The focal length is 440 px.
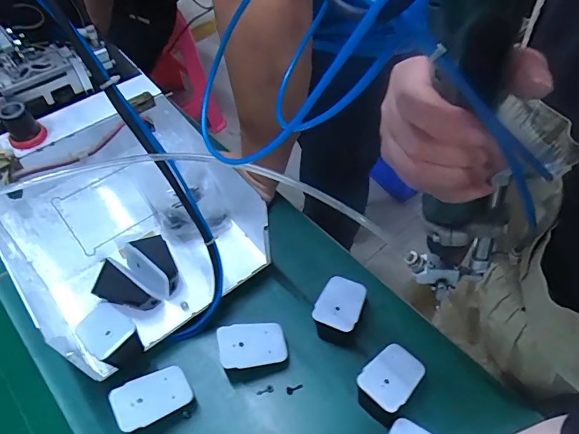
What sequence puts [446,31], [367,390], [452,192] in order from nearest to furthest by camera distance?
[446,31] → [452,192] → [367,390]

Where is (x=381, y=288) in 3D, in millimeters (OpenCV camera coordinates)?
(111, 87, 525)

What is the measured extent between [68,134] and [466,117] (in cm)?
41.4

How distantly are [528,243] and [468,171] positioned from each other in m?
0.112

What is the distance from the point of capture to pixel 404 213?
1.440 m

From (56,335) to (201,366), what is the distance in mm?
151

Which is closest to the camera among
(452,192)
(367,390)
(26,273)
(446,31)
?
(446,31)

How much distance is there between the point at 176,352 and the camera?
0.477 m

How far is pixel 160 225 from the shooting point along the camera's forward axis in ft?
1.710

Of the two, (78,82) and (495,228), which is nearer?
(495,228)

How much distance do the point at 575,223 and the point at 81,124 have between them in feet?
1.507

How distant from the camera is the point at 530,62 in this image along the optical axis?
7.43 inches

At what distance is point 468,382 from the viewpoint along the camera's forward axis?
17.48 inches

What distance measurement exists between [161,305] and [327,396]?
20.4cm

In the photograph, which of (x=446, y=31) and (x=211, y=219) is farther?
(x=211, y=219)

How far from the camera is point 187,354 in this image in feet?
1.565

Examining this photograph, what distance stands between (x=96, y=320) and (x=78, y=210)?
13.8cm

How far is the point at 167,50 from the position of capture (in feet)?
4.415

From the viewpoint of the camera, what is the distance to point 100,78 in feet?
1.124

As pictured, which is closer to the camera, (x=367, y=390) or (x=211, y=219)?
(x=367, y=390)

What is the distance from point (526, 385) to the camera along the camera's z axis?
43.2cm

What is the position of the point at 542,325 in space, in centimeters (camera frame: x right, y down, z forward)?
(15.3, 6.6, 26.3)

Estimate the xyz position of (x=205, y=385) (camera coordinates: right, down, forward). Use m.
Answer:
(-0.088, 0.176, 0.455)
